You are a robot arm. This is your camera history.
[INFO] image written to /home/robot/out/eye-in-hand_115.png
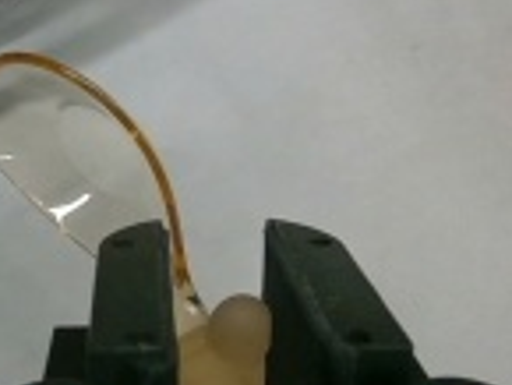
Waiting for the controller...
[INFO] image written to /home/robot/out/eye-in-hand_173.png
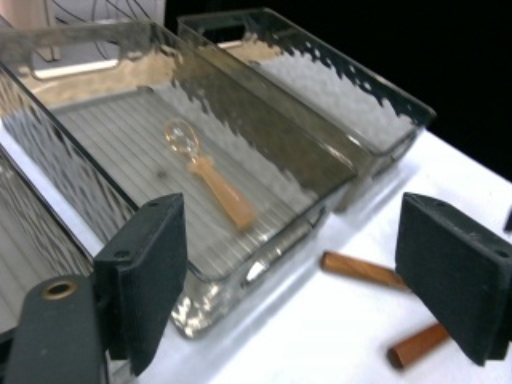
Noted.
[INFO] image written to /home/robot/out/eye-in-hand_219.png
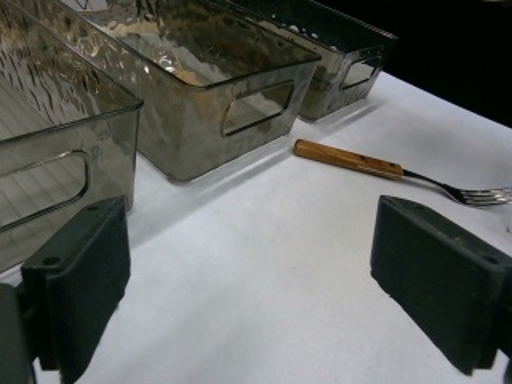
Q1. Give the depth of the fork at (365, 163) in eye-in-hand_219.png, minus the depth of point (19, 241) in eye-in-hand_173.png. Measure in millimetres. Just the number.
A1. 86

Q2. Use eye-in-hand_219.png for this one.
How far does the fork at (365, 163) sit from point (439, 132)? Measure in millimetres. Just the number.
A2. 187

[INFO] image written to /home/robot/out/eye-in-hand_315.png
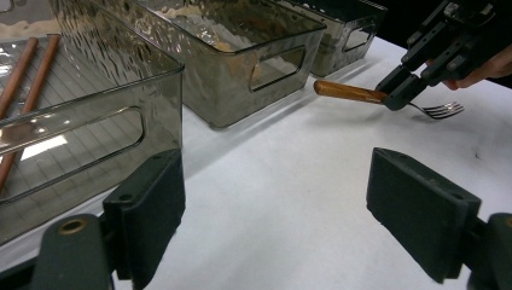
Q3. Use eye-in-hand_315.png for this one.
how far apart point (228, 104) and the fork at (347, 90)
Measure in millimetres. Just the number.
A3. 133

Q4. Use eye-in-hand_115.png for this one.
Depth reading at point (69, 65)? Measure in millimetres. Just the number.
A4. 158

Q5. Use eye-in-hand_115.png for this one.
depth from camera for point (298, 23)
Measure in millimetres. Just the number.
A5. 181

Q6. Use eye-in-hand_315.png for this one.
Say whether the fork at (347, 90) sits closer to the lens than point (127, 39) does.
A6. no

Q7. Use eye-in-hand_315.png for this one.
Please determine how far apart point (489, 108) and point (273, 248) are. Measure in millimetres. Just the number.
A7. 414

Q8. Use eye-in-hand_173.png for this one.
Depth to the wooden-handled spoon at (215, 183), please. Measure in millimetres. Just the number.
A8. 312

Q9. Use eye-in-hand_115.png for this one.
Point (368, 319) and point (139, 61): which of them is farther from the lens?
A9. point (139, 61)

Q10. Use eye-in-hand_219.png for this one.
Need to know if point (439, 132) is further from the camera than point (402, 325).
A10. yes

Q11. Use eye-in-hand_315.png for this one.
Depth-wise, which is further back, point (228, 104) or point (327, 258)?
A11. point (228, 104)

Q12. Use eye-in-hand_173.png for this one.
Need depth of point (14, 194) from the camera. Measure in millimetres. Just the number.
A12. 206

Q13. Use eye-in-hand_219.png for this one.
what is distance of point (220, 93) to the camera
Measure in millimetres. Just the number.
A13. 214

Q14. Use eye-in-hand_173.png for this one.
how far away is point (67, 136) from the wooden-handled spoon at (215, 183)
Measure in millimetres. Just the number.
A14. 131

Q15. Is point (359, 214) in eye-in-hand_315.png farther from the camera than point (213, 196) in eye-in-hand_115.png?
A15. yes

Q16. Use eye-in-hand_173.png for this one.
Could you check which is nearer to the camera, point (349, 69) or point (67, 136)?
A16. point (67, 136)

